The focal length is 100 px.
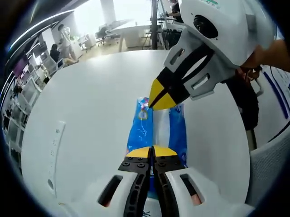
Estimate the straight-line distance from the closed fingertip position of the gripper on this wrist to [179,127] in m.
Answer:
0.06

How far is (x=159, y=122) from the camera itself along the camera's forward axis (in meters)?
0.15

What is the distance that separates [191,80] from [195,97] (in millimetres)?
21

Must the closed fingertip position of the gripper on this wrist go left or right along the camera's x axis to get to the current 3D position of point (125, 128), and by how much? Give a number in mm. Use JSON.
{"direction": "left", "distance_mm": 51}

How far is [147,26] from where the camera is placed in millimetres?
1306

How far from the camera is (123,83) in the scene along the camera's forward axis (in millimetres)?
301

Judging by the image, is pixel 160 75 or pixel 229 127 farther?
pixel 229 127

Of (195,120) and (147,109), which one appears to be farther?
(195,120)

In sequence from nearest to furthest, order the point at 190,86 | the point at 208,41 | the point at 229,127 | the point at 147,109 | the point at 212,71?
the point at 208,41 → the point at 212,71 → the point at 190,86 → the point at 147,109 → the point at 229,127

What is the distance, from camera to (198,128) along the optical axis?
0.651 ft

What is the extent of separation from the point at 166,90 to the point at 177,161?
0.288ft

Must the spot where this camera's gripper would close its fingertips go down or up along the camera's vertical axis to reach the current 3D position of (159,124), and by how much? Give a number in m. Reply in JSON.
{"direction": "up", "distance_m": 0.020}

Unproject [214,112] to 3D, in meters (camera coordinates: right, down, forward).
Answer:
(0.180, 0.020, 0.220)

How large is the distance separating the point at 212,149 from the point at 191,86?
0.17m

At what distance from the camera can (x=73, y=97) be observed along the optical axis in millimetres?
287

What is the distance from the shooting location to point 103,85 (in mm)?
306

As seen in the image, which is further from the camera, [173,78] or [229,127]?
[229,127]

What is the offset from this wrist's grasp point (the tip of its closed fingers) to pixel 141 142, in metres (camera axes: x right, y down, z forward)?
(-0.008, 0.005, 0.009)

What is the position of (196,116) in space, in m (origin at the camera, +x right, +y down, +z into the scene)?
(0.119, 0.028, 0.218)

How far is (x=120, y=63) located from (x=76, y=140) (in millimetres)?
348

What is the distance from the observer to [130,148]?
136 millimetres

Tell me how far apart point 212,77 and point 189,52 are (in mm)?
41

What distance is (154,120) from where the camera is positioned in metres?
0.15

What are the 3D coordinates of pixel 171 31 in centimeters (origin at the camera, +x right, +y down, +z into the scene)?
(13.2, -42.7, 42.4)

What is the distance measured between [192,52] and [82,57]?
4007 millimetres

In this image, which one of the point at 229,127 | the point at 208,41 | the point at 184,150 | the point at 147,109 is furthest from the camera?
the point at 229,127

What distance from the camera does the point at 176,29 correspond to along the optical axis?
41.6cm
